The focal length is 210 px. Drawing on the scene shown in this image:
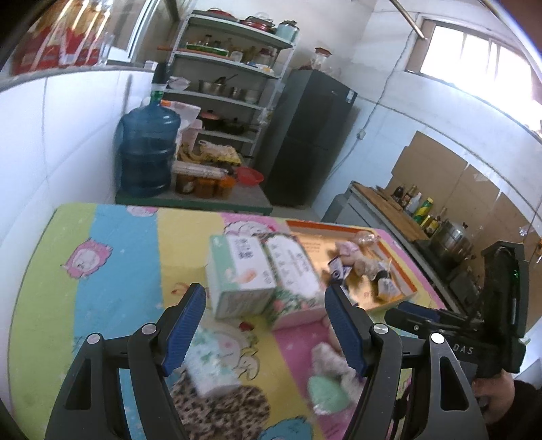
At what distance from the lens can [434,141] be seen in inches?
45.73

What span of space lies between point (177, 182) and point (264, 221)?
0.681 m

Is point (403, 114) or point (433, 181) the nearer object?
point (433, 181)

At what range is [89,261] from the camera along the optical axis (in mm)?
223

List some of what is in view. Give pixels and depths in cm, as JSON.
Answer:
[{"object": "green-white tissue pack", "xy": [207, 367], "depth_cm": 15.1}]

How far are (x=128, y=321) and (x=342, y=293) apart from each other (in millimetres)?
239

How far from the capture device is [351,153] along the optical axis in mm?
2021

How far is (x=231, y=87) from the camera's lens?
67.79 inches

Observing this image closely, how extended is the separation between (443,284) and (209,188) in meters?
1.264

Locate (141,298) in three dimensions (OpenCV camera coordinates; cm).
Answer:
(-16.3, 8.6, 22.6)

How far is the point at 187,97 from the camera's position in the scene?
1624mm

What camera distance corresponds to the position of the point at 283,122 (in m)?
1.849

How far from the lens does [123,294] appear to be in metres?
0.217

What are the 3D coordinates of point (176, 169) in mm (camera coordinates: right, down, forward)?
(-425, -294, 888)

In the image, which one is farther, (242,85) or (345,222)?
(242,85)

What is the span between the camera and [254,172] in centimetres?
132.5

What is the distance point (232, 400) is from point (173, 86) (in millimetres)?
1986

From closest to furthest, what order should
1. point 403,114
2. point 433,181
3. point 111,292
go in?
point 111,292 → point 433,181 → point 403,114
